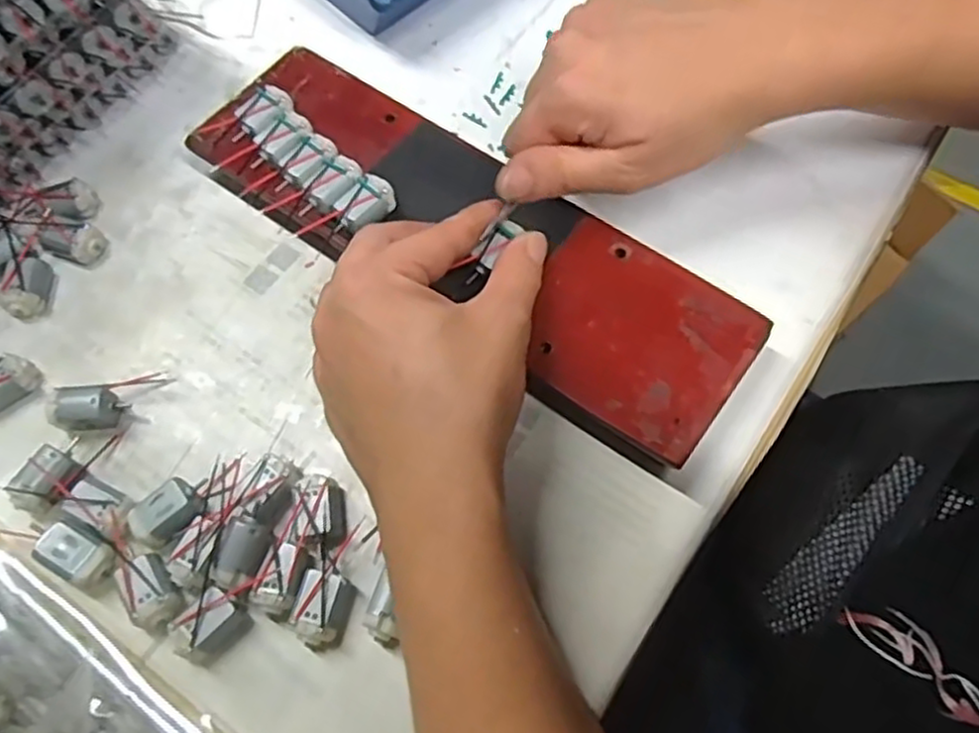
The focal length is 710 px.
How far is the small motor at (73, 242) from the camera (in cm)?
36.3
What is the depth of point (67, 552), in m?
0.29
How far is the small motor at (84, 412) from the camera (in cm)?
32.6
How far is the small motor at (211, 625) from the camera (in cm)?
28.6
